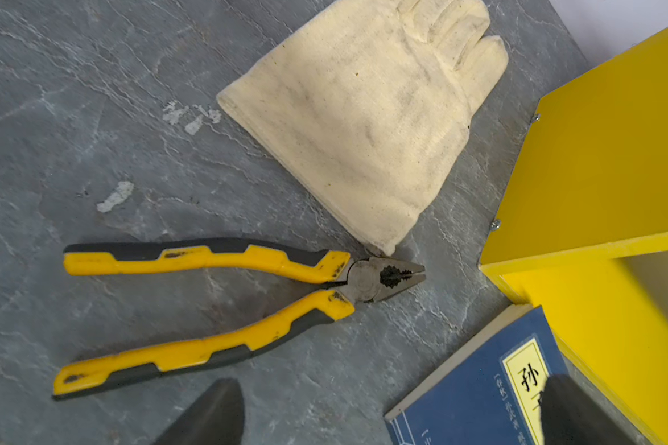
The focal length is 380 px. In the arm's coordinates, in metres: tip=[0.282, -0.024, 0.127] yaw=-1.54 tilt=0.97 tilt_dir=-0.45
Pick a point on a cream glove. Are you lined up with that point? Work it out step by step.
Cream glove: at (361, 100)
Spot straight below the gripper: (245, 371)
Gap right in the picture ≈ 0.057 m
Gap up in the picture ≈ 0.153 m
Picture right, in the arm's axes = (cos(yaw), sin(yaw)) = (cos(-1.54), sin(-1.54)) = (0.031, -1.000)
Picture up, in the arm's axes = (-sin(yaw), cos(yaw)) = (1.000, 0.031)
Move = gap right * picture right + gap up * picture up = 0.057 * (0.031, -1.000) + 0.153 * (1.000, 0.031) = (0.155, -0.052) m
Target = tip + move = (0.282, -0.024) + (0.155, -0.052) = (0.437, -0.076) m
Length of the move = sqrt(0.155^2 + (-0.052)^2) = 0.163 m
Lined up (within 0.02 m)? 0.163 >= 0.02, so no
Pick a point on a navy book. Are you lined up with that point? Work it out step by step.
Navy book: at (464, 425)
Spot straight below the gripper: (245, 371)
Gap right in the picture ≈ 0.126 m
Gap up in the picture ≈ -0.033 m
Picture right, in the arm's axes = (cos(yaw), sin(yaw)) = (cos(-1.54), sin(-1.54)) = (0.031, -1.000)
Picture up, in the arm's axes = (-sin(yaw), cos(yaw)) = (1.000, 0.031)
Move = gap right * picture right + gap up * picture up = 0.126 * (0.031, -1.000) + (-0.033) * (1.000, 0.031) = (-0.029, -0.127) m
Target = tip + move = (0.282, -0.024) + (-0.029, -0.127) = (0.253, -0.151) m
Length of the move = sqrt((-0.029)^2 + (-0.127)^2) = 0.130 m
Lined up (within 0.02 m)? 0.130 >= 0.02, so no
